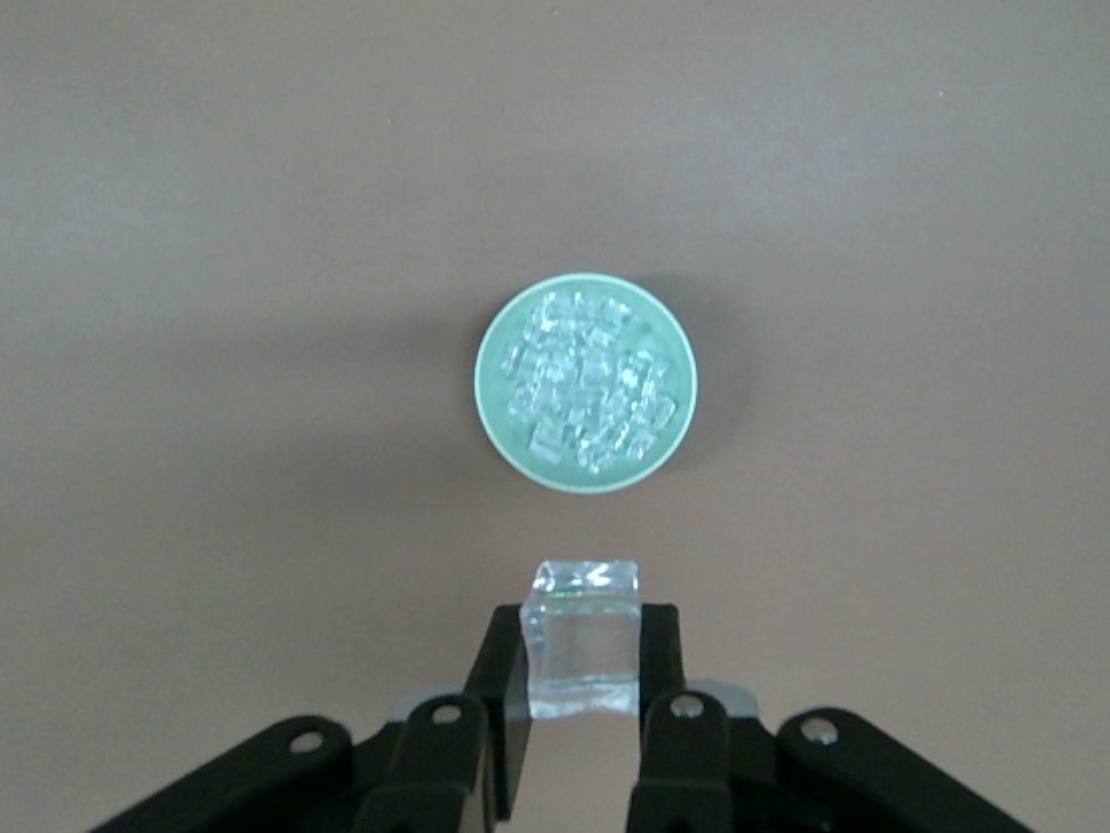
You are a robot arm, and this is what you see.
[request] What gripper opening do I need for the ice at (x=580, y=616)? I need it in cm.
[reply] about 2.1 cm
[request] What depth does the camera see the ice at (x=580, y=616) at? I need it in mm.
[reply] about 142 mm
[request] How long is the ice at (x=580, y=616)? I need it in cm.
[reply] about 3.1 cm
